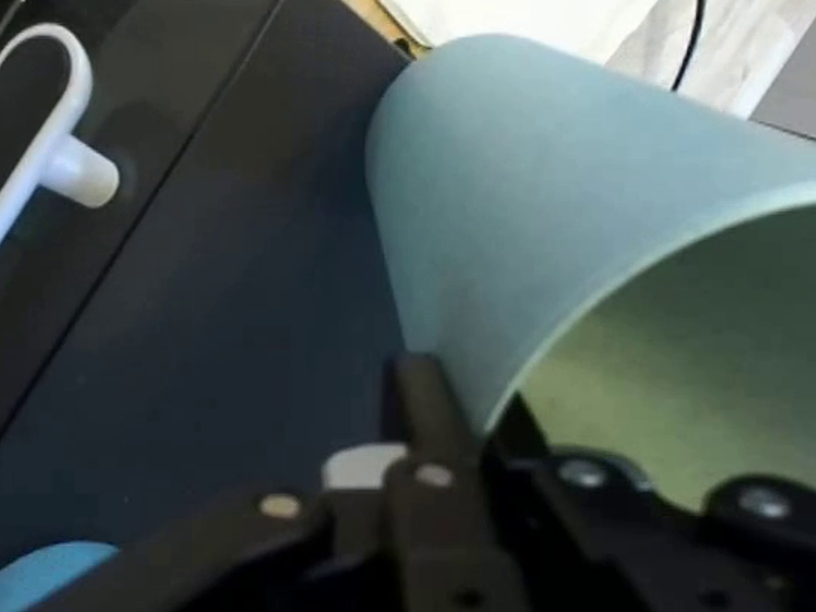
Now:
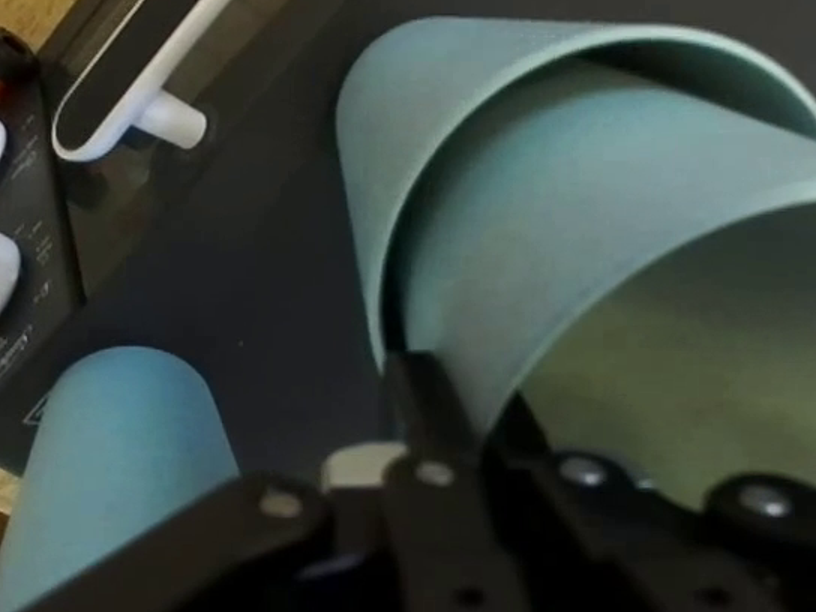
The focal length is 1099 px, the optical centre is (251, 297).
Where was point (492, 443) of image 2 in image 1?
on the gripper
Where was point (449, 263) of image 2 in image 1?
moved
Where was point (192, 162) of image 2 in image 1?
out of view
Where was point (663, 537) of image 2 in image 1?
on the gripper
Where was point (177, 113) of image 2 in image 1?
out of view
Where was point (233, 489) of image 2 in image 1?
on the gripper
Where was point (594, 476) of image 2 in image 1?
on the gripper
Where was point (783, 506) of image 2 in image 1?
on the gripper
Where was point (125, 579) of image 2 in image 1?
on the gripper
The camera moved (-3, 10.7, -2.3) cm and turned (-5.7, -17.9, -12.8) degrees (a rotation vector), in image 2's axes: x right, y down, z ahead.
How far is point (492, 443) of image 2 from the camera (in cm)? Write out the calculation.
In image 1: it moves with the camera, so can't triangulate
Estimated depth ≈ 14.1 cm
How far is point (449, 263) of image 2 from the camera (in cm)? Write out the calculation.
In image 1: it moved, so can't triangulate
Estimated depth ≈ 17.4 cm
